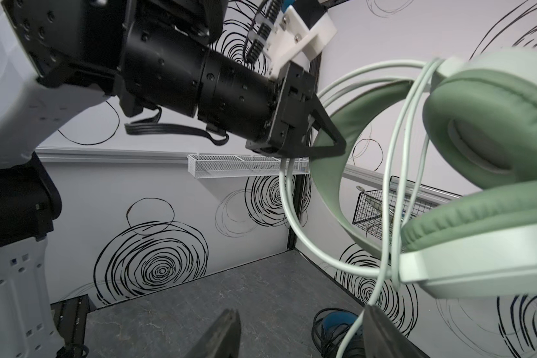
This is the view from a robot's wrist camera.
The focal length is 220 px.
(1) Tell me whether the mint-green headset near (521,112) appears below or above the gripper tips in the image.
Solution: Above.
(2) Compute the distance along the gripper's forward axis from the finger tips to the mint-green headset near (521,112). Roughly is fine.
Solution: About 6 cm.
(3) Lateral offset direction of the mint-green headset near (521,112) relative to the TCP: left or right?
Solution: Right.
